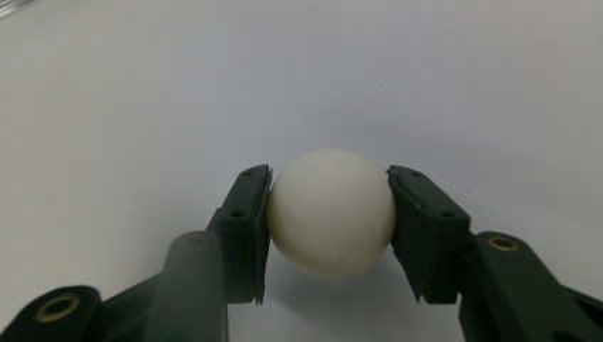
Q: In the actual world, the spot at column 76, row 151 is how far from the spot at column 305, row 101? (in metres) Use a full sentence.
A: In the real scene, the spot at column 76, row 151 and the spot at column 305, row 101 are separated by 0.126 metres, point to point.
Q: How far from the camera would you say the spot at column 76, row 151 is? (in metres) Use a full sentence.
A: Measured from the camera, the spot at column 76, row 151 is 0.165 metres away.
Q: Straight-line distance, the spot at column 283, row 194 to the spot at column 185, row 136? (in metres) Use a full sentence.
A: The spot at column 283, row 194 and the spot at column 185, row 136 sit about 0.102 metres from each other.
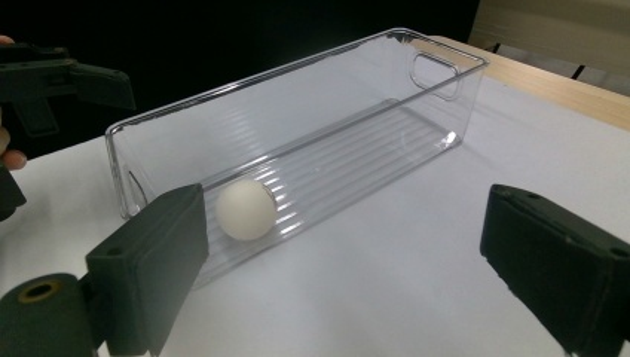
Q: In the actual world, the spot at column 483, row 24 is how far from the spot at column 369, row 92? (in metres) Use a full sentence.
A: In the real scene, the spot at column 483, row 24 and the spot at column 369, row 92 are separated by 1.403 metres, point to point.
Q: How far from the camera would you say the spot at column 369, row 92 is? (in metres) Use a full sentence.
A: Measured from the camera, the spot at column 369, row 92 is 0.320 metres away.
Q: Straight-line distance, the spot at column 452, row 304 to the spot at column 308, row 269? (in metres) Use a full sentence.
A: The spot at column 452, row 304 and the spot at column 308, row 269 sit about 0.086 metres from each other.
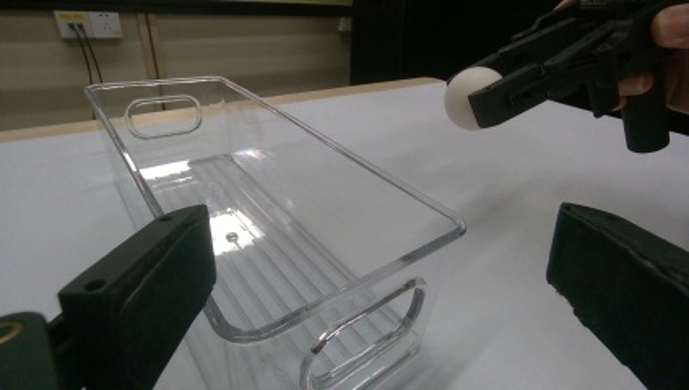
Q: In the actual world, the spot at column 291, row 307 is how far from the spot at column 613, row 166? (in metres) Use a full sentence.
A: In the real scene, the spot at column 291, row 307 and the spot at column 613, row 166 are separated by 0.398 metres, point to point.
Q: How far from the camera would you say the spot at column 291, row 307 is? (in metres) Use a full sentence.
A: Measured from the camera, the spot at column 291, row 307 is 0.190 metres away.
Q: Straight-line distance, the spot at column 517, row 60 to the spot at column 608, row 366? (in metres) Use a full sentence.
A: The spot at column 517, row 60 and the spot at column 608, row 366 sit about 0.195 metres from each other.
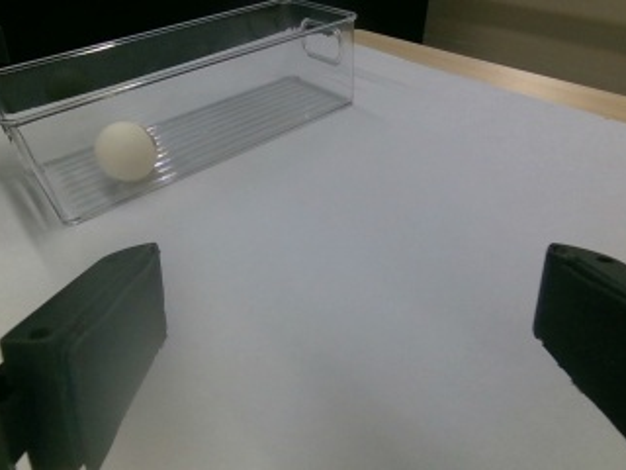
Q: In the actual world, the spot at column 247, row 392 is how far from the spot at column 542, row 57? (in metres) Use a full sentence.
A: In the real scene, the spot at column 247, row 392 and the spot at column 542, row 57 are separated by 1.544 metres, point to point.
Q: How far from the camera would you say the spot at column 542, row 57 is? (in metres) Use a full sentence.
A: Measured from the camera, the spot at column 542, row 57 is 1.359 metres away.
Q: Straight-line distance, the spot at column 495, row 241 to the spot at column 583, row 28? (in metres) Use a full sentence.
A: The spot at column 495, row 241 and the spot at column 583, row 28 sit about 1.365 metres from each other.
